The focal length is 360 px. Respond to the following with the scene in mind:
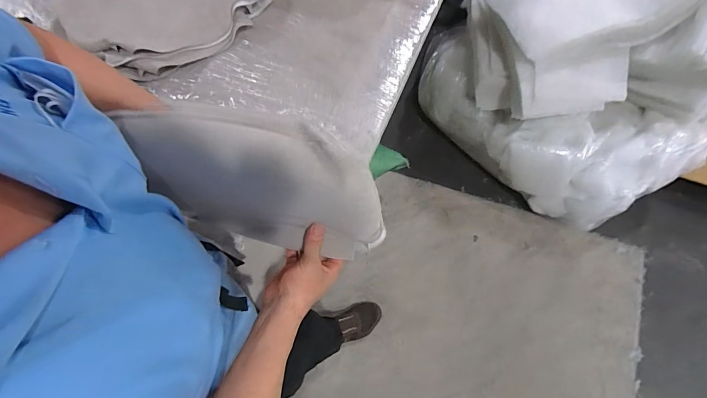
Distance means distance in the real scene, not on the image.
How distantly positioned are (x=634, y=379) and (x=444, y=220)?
81.9 cm

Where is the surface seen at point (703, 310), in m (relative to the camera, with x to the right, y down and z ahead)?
(1.262, 0.402, 1.310)

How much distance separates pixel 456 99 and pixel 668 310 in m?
1.08

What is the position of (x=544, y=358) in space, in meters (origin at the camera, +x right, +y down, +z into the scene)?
(0.663, 0.554, 1.263)

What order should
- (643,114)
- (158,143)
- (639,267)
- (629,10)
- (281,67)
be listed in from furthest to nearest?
(639,267)
(643,114)
(629,10)
(281,67)
(158,143)

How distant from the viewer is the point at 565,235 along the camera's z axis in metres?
1.40

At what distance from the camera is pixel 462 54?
4.550 ft

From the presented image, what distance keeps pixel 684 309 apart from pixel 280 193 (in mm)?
1607

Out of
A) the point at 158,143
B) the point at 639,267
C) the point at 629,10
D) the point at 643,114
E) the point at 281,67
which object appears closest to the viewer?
the point at 158,143

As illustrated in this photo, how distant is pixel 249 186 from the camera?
0.45m

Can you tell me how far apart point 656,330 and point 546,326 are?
15.01 inches

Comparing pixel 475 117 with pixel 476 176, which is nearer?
pixel 475 117

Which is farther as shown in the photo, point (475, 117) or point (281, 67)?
point (475, 117)

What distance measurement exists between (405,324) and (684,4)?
125.8cm

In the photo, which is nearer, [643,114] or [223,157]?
[223,157]

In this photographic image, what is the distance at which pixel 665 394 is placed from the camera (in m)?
1.21

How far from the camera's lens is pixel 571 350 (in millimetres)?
1277

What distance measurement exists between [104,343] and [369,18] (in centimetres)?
82.0

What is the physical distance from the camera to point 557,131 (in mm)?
1196

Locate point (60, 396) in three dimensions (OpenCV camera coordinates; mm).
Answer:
(-144, 97, 179)

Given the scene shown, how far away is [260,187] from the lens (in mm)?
439

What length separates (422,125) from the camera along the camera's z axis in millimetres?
1593

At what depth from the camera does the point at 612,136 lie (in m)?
1.16
